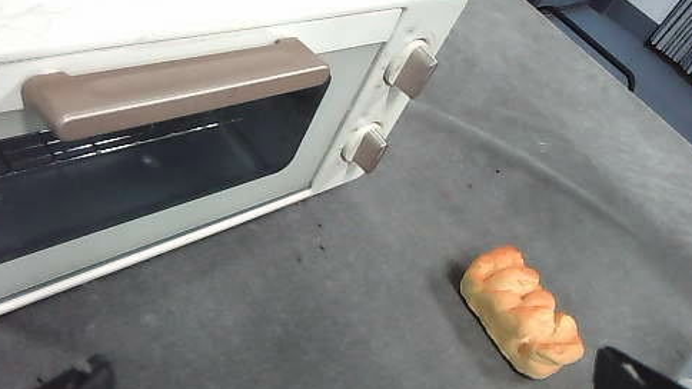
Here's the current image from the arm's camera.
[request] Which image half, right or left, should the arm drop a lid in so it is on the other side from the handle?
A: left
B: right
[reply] B: right
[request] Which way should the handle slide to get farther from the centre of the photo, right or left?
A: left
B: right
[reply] A: left
